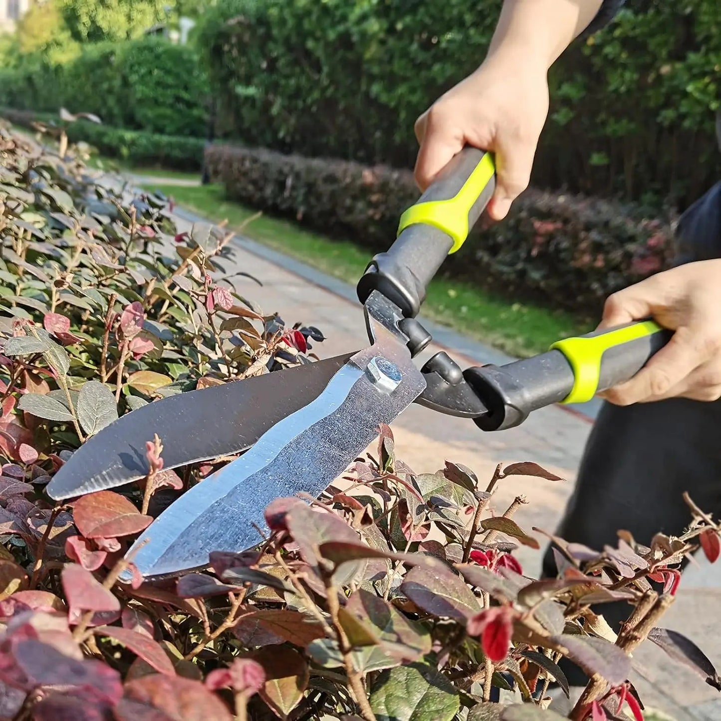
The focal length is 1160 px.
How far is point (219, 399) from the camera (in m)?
0.812
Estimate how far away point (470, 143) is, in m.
1.082
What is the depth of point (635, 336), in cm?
97.3
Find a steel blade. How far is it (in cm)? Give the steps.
Pixel: (191, 427)
Edge pixels: (46, 489), (349, 356)
Size in pixels = √((349 − 46)² + (489 − 356)²) = 331 px
True size ≈ 22.6 cm
Distance from the camera = focal length × true size ÷ size in pixels = 1160 × 22.6 ÷ 331 = 79.2 cm
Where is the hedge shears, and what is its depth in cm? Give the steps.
Pixel: (341, 398)
Edge pixels: (55, 497), (652, 324)
Size in pixels = √((652 − 55)² + (497 − 324)²) = 622 px
True size ≈ 45.3 cm
Distance from the camera = focal length × true size ÷ size in pixels = 1160 × 45.3 ÷ 622 = 84.5 cm
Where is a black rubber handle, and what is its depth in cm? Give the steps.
Pixel: (563, 373)
Edge pixels: (474, 419), (671, 333)
Size in pixels = √((671 − 474)² + (419 − 333)²) = 215 px
True size ≈ 17.5 cm
Distance from the camera = focal length × true size ÷ size in pixels = 1160 × 17.5 ÷ 215 = 94.4 cm
